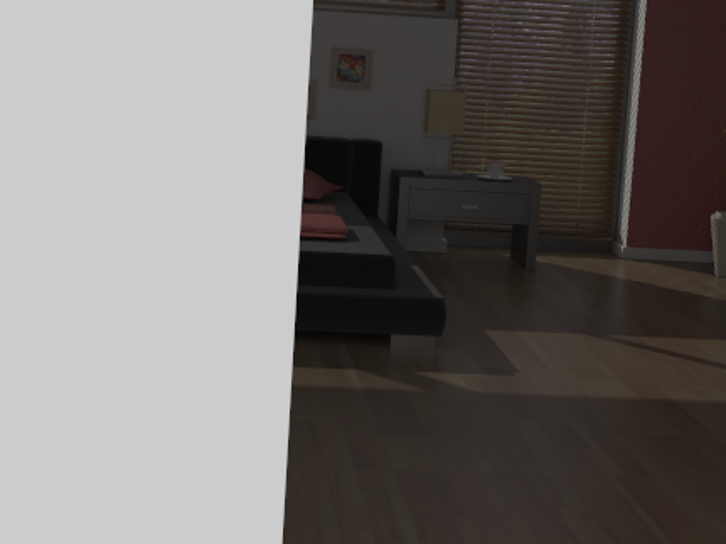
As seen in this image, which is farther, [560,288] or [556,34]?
[556,34]

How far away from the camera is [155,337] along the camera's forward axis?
1.32 metres

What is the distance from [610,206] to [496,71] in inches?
38.3

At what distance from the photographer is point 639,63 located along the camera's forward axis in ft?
25.7

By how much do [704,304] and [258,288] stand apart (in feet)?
18.3

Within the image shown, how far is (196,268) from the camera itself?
4.31 feet

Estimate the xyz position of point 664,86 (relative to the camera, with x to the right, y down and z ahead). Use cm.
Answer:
(159, -98, 783)

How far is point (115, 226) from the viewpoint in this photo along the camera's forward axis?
1.30 meters

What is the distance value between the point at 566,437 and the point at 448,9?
407 cm

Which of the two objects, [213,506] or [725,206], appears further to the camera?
[725,206]

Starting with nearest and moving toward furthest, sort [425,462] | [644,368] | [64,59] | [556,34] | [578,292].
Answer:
[64,59], [425,462], [644,368], [578,292], [556,34]

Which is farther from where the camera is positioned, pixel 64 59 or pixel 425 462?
pixel 425 462

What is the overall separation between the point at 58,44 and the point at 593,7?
6.97 meters

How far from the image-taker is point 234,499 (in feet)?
4.43

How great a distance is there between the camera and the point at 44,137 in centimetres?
128

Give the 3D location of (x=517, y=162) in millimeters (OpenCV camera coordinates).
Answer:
(834, -590, 8013)

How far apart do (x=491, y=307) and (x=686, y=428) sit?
1887mm

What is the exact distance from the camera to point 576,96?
797 cm

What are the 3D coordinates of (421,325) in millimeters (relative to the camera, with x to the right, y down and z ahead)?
(209, 190, 5293)

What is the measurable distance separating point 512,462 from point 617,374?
1245 mm

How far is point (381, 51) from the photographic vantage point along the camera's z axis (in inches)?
298

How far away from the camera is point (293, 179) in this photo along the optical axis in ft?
4.29

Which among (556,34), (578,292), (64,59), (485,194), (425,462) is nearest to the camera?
(64,59)
